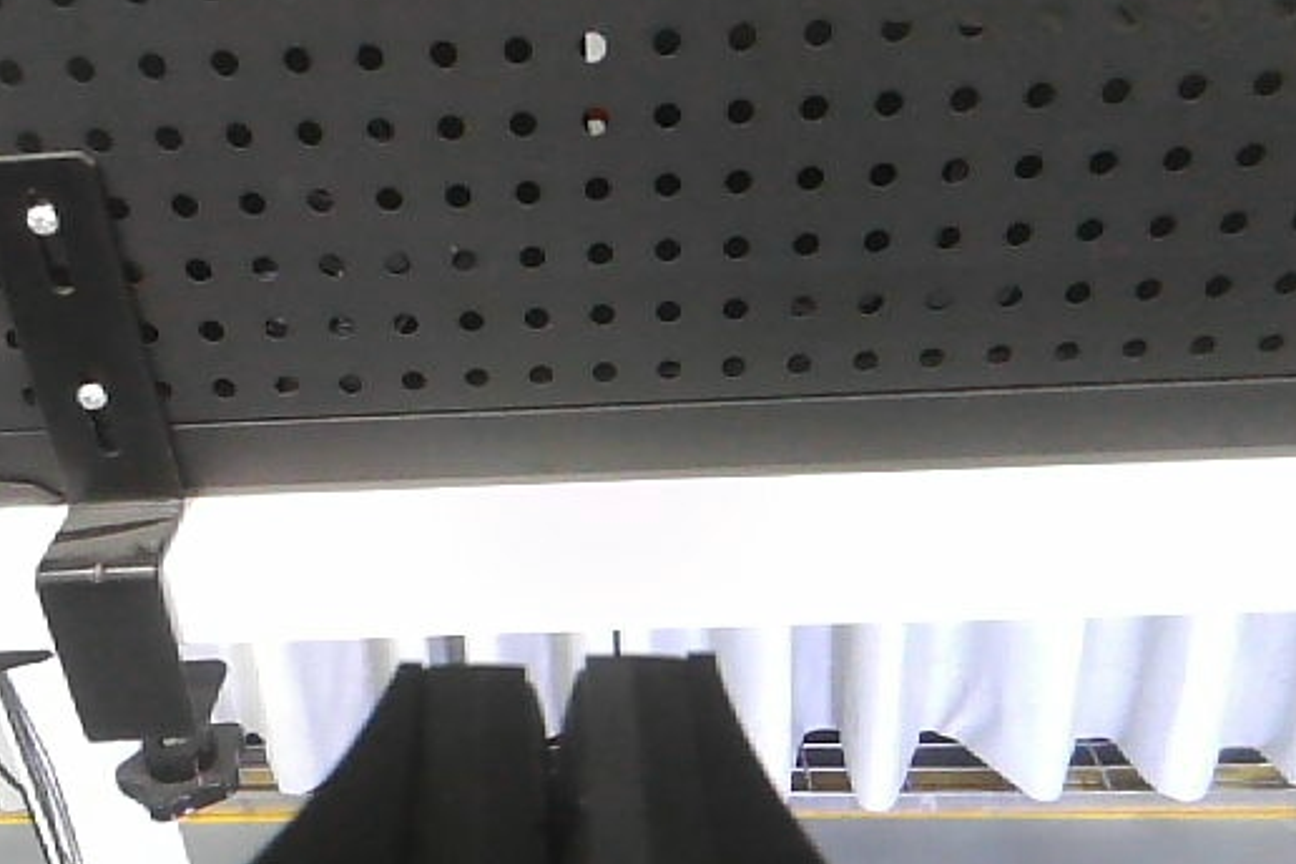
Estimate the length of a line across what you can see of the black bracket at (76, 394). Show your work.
Physical size ~ 18.1 cm
Edges: (21, 155), (175, 816)
Size in the image = sqrt((175 - 21)**2 + (816 - 155)**2) = 679 px
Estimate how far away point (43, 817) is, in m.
0.745
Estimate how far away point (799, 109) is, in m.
0.268
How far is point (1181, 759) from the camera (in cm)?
124.2
